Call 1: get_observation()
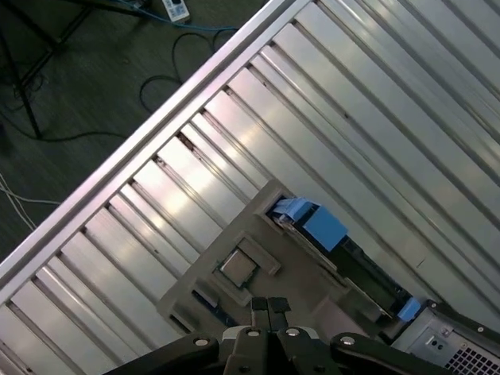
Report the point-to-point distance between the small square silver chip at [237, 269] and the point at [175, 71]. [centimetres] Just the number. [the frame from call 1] 106.7
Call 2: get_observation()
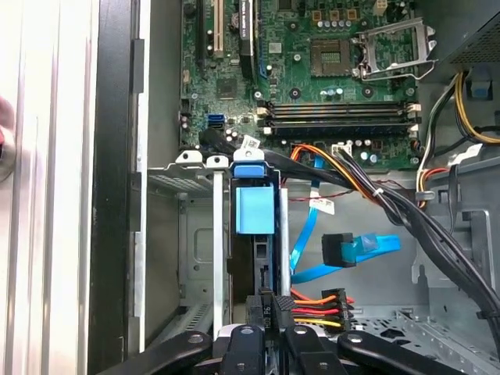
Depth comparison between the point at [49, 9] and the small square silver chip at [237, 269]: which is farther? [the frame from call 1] point at [49, 9]
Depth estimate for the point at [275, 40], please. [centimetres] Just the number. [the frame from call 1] 39.0
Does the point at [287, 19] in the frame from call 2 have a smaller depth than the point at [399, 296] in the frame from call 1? nope
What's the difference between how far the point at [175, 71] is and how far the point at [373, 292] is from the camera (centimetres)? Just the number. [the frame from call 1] 100.6
